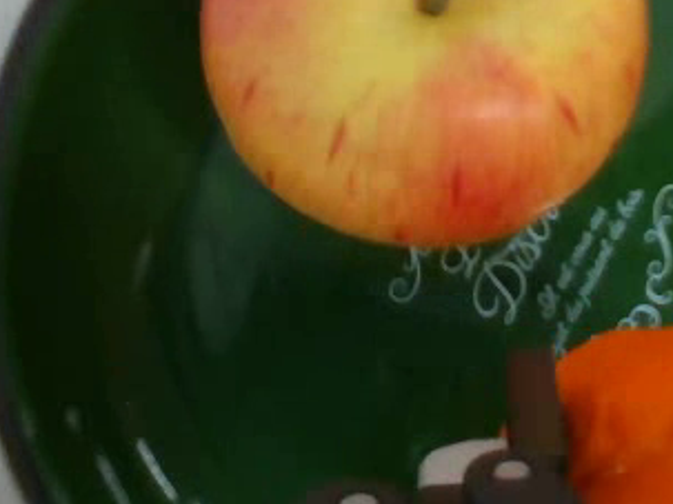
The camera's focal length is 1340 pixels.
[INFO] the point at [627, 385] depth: 18.2 cm
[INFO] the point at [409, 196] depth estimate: 23.6 cm
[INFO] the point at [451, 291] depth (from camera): 29.7 cm
